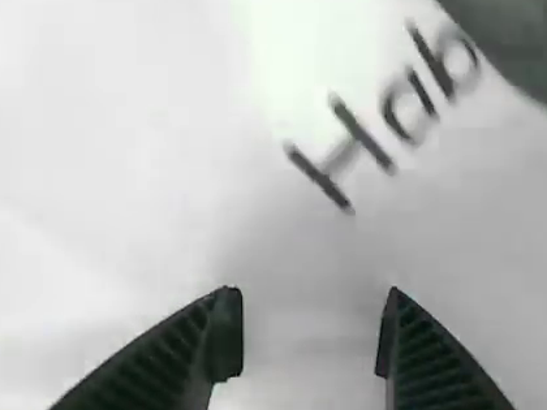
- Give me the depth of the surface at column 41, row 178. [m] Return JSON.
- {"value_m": 0.142}
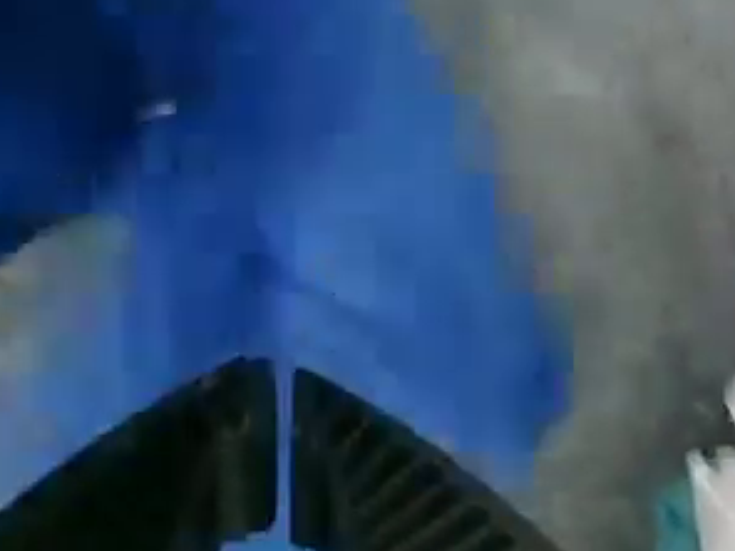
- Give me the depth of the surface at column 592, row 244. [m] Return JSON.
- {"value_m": 0.263}
